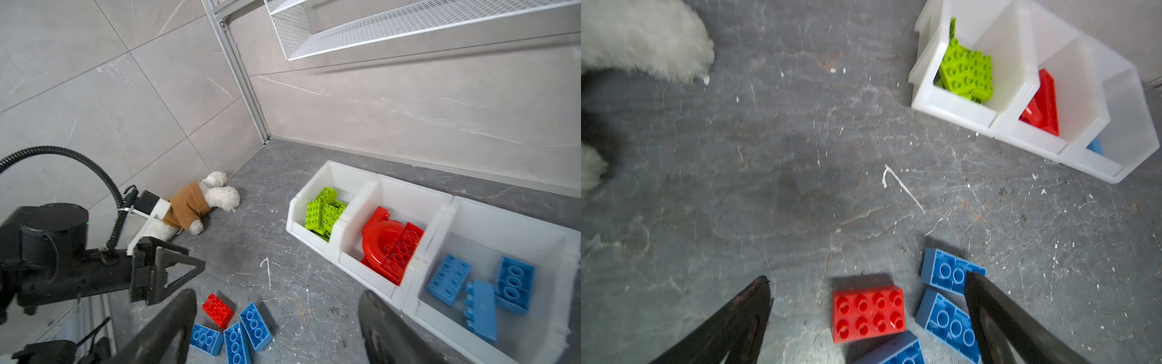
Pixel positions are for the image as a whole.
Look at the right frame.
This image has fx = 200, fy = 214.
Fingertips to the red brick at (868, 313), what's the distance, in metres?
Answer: I estimate 0.102 metres.
